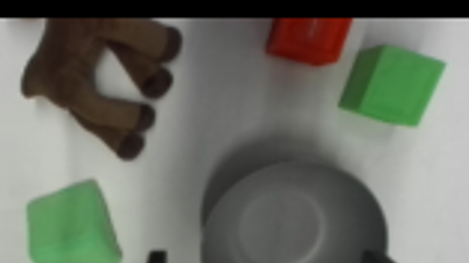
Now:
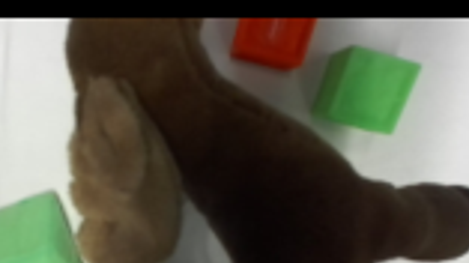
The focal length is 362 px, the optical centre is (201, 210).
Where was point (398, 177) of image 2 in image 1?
[418, 169]
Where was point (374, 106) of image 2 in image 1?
[402, 100]
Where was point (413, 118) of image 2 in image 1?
[433, 111]
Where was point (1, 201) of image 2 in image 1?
[42, 190]
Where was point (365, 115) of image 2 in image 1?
[393, 108]
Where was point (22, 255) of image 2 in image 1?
[68, 240]
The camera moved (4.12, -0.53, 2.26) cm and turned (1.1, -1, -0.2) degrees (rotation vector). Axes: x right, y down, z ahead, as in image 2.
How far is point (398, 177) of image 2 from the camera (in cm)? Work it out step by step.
Match in image 1: (418, 169)
Lens distortion: small
Corrected for the turn = (418, 169) rotated by (-1.1, 1, 0.2) degrees = (426, 176)
Shift in x = 426 − 398 = 28 px
Pixels from centre = 426 − 201 = 225 px
Depth = (focal length × move right − pixels from centre × move ahead) ÷ shift = (362 × 4.12 − 225 × 2.26) ÷ 28 = (1491.44 − 508.5) ÷ 28 = 982.94 ÷ 28 = 35.1 cm
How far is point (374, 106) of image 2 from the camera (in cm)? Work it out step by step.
Match in image 1: (402, 100)
Lens distortion: small
Corrected for the turn = (402, 100) rotated by (-1.1, 1, 0.2) degrees = (410, 107)
Shift in x = 410 − 374 = 36 px
Pixels from centre = 410 − 201 = 209 px
Depth = (focal length × move right − pixels from centre × move ahead) ÷ shift = (362 × 4.12 − 209 × 2.26) ÷ 36 = (1491.44 − 472.34) ÷ 36 = 1019.1 ÷ 36 = 28.3 cm
